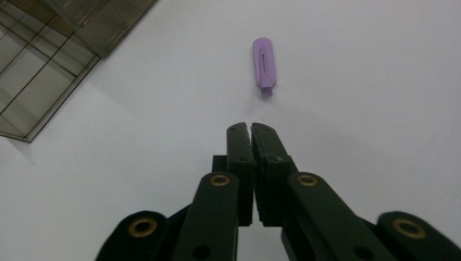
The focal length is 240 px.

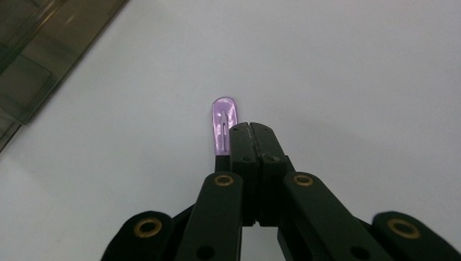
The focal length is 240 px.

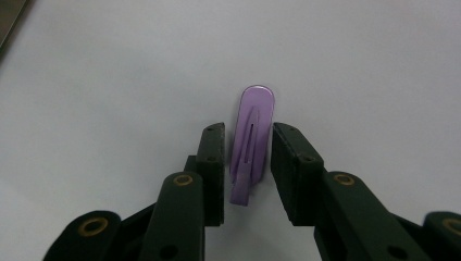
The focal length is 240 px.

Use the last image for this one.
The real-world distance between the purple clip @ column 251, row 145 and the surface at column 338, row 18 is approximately 7.0 cm.
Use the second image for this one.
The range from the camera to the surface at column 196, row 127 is 14.6 cm.
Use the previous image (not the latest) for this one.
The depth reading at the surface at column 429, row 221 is 11.7 cm.
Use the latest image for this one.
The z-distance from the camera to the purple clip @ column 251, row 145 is 10.1 cm.
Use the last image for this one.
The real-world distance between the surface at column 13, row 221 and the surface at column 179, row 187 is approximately 11.6 cm.
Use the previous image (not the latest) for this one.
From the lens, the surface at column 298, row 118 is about 13.9 cm away.
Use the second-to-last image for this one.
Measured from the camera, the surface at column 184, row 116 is 14.9 cm away.
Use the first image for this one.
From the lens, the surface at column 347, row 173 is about 15.2 cm away.
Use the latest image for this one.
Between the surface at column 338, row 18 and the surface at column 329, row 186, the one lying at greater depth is the surface at column 338, row 18.
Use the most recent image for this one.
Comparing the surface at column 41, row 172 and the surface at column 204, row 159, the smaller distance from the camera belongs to the surface at column 204, row 159.
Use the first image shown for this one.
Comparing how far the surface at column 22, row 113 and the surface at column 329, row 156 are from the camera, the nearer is the surface at column 329, row 156.
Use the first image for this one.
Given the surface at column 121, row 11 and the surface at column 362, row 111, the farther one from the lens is the surface at column 121, row 11.
